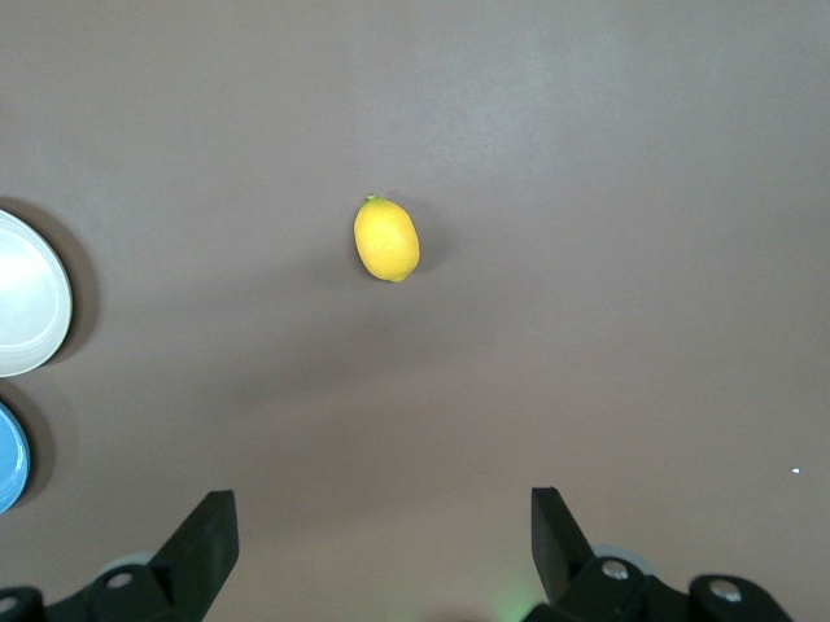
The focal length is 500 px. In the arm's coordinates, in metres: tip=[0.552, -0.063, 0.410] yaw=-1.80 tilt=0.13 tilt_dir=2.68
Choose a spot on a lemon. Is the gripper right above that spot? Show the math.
Lemon: pixel (384, 230)
Going straight down, the gripper lands at: (415, 278)
Gap right in the image ≈ -0.027 m
Gap up in the image ≈ 0.059 m
Image right, in the arm's axes = (cos(yaw), sin(yaw)) = (cos(-1.80), sin(-1.80)) = (-0.227, -0.974)
Image up, in the arm's axes = (-sin(yaw), cos(yaw)) = (0.974, -0.227)
Move = gap right × image right + gap up × image up = -0.027 × (-0.227, -0.974) + 0.059 × (0.974, -0.227) = (0.064, 0.013) m
Goal = tip + move = (0.552, -0.063) + (0.064, 0.013) = (0.616, -0.050) m
Distance to move = √(0.064² + 0.013²) = 0.065 m
Lined up (within 0.02 m)? 0.065 ≥ 0.02, so no
